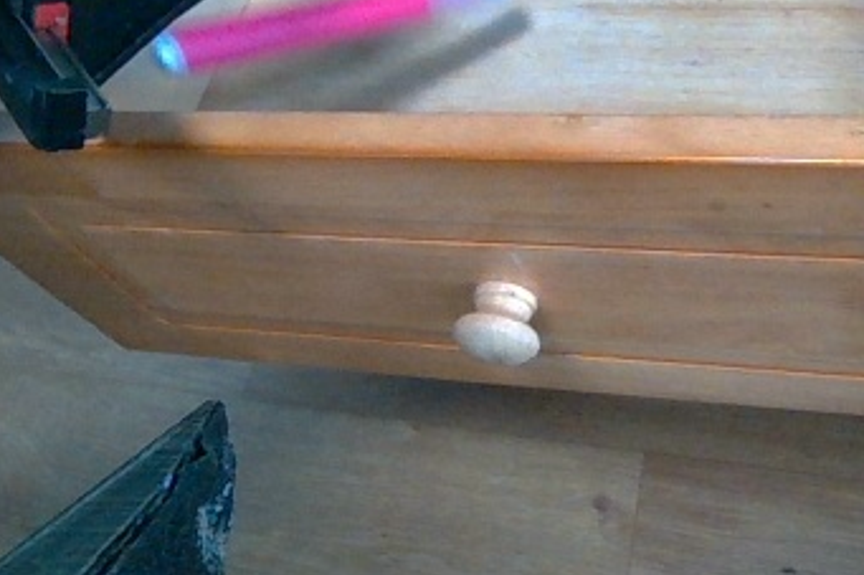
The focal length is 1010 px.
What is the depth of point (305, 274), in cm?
31.0
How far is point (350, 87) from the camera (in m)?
0.410
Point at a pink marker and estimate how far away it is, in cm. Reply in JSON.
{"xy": [371, 11], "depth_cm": 38.9}
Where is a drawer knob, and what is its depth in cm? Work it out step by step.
Pixel: (495, 335)
Endpoints: (496, 282), (496, 363)
Size in the image = 363 - 282 = 81 px
True size ≈ 2.3 cm
Distance = focal length · true size / size in the image = 1010 · 2.3 / 81 = 28.7 cm
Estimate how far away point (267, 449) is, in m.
0.676
